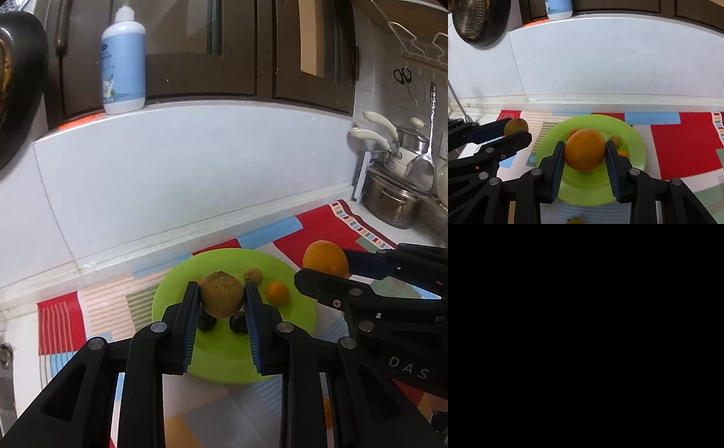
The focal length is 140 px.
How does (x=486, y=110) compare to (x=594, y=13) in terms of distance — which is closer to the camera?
(x=594, y=13)

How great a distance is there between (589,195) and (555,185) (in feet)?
0.54

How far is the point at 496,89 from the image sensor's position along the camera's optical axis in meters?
0.39

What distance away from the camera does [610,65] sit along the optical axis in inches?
12.04

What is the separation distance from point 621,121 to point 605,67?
0.428 feet

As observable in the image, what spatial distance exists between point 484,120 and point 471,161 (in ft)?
1.44

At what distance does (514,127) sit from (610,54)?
9.59 inches

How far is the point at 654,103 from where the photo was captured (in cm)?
33.8

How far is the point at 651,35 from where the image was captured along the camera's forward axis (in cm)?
24.7

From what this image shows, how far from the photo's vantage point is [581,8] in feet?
0.93

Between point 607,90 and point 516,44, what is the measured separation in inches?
10.05

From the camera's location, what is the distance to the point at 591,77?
33.2cm

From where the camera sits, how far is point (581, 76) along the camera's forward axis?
0.33m

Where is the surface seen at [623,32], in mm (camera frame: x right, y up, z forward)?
(78, 161, 255)

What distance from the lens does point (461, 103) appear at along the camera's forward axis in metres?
0.45

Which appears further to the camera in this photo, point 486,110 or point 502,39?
point 486,110

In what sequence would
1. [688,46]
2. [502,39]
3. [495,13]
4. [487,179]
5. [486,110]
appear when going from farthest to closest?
[486,110] > [502,39] > [688,46] > [495,13] > [487,179]

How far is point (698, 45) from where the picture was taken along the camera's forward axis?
23.2 cm

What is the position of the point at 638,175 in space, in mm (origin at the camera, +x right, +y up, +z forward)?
(29, -36, 72)

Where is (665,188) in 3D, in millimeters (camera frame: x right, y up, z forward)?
(45, -44, 65)

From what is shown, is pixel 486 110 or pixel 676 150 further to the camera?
pixel 486 110

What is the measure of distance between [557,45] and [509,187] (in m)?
0.29

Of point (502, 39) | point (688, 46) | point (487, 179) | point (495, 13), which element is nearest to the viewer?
point (487, 179)
